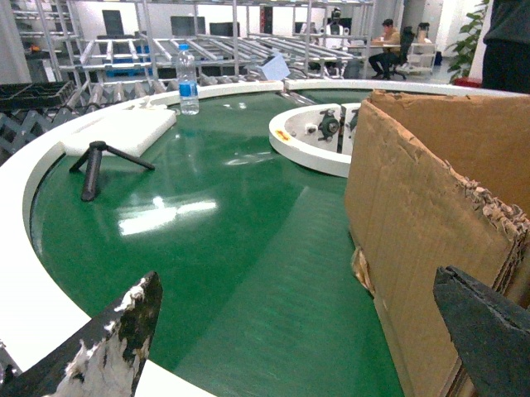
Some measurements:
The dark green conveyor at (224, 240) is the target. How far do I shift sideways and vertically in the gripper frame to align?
Aligning the claw with the dark green conveyor at (224, 240) in the gripper's own frame takes 3.0 in to the left and 8.9 in down.
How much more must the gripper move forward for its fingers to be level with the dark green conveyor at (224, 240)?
Roughly 12.8 in ahead of the tips.
